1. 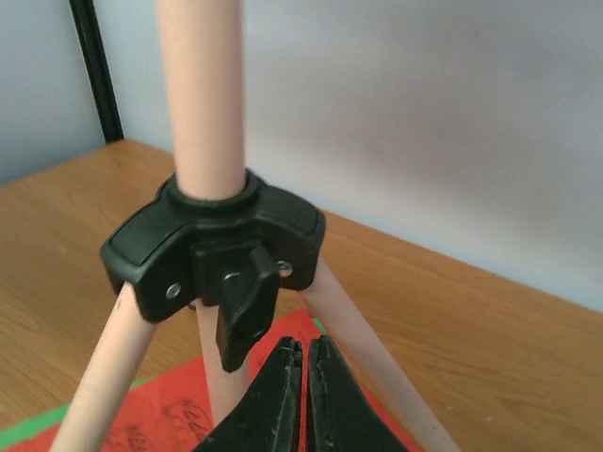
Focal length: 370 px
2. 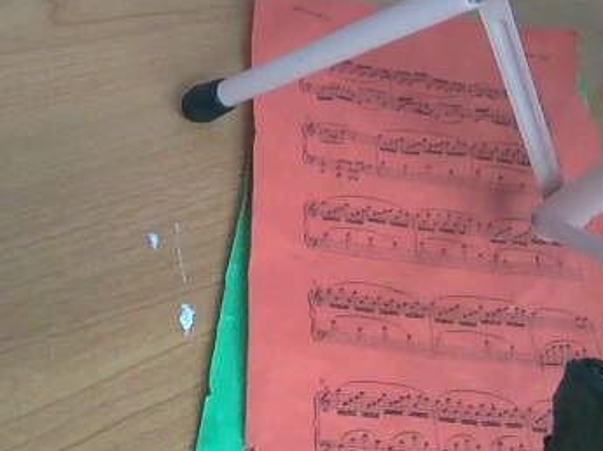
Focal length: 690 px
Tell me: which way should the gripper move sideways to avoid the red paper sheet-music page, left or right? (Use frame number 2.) left
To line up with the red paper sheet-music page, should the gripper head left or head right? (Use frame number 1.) left
